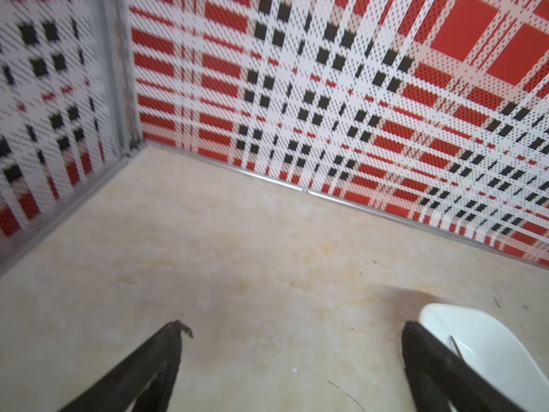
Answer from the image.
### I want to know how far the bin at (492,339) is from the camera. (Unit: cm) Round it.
30

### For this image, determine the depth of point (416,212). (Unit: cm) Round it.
59

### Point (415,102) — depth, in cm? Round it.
44

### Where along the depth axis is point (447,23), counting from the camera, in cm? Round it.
36

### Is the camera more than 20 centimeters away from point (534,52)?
yes

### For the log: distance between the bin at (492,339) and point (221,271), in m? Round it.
0.39

